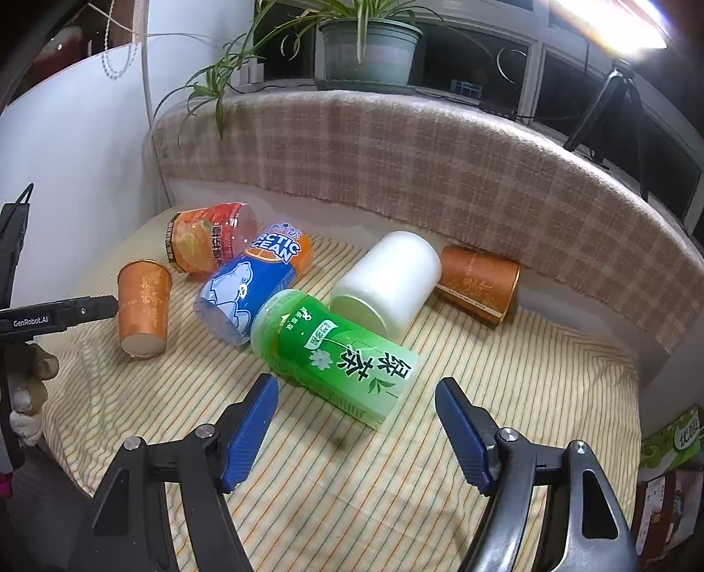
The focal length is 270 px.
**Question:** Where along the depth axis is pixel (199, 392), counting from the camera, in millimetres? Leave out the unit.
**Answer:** 201

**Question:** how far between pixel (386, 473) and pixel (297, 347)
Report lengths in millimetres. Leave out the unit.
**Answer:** 113

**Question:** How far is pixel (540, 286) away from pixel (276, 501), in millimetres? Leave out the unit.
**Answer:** 327

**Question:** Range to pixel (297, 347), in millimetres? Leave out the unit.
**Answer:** 177

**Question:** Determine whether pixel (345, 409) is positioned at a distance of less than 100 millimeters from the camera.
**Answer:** No

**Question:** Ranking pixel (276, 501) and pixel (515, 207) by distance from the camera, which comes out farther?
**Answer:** pixel (515, 207)

